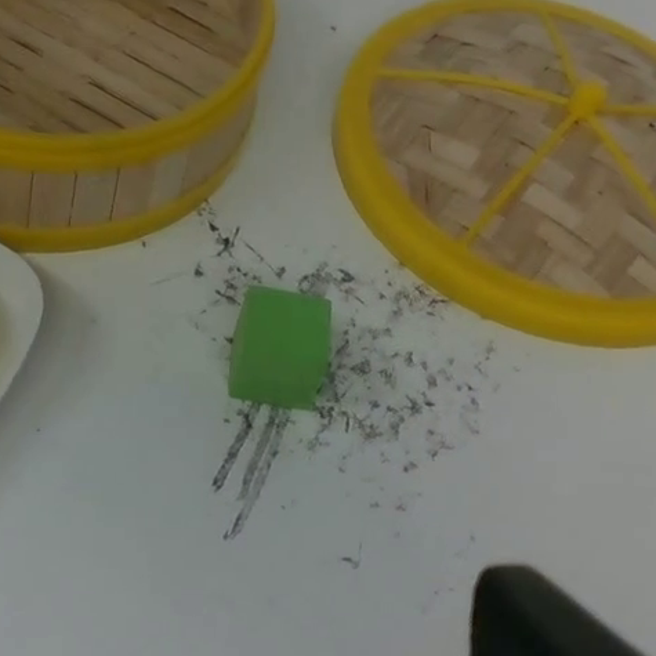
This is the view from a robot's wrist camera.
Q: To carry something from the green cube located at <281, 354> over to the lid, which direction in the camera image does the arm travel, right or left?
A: right
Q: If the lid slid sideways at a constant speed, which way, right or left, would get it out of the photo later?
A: left
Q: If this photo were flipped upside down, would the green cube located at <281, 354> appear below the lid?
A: no
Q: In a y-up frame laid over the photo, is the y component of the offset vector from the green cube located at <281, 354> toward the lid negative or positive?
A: positive
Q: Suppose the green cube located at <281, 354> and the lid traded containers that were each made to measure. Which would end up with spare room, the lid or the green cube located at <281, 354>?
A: the green cube
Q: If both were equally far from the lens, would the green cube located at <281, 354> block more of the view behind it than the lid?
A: no
